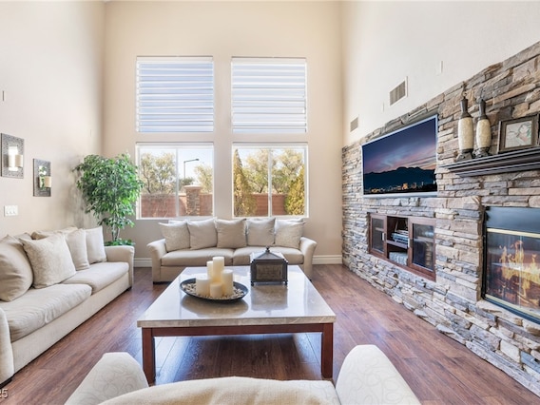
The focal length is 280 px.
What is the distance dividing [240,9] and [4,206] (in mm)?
4927

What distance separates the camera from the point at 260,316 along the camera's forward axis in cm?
197

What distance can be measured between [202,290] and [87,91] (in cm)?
435

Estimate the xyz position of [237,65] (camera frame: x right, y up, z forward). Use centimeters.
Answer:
(-63, 262, 537)

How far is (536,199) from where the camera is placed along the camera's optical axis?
1.92 m

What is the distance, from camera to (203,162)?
539cm

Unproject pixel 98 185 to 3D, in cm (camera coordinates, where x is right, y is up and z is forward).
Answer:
(-259, 25, 415)

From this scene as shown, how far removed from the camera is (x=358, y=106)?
473 centimetres

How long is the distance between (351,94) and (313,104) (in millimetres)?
726

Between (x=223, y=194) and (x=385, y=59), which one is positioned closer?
(x=385, y=59)

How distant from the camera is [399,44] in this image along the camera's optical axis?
3.52m

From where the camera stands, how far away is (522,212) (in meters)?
2.04

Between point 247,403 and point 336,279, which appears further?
point 336,279

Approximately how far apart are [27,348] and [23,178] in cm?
215

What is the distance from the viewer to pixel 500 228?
7.29 feet

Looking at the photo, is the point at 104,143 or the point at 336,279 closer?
the point at 336,279

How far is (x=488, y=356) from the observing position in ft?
7.23

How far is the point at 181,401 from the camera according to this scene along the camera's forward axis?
60cm

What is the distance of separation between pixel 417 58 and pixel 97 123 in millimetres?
5078

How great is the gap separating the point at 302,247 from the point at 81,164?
12.1 ft

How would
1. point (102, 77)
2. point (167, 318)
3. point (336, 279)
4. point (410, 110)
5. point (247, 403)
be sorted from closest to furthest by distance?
point (247, 403) → point (167, 318) → point (410, 110) → point (336, 279) → point (102, 77)

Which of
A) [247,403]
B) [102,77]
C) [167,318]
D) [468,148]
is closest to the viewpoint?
[247,403]

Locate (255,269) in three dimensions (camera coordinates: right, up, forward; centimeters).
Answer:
(-14, -63, 264)
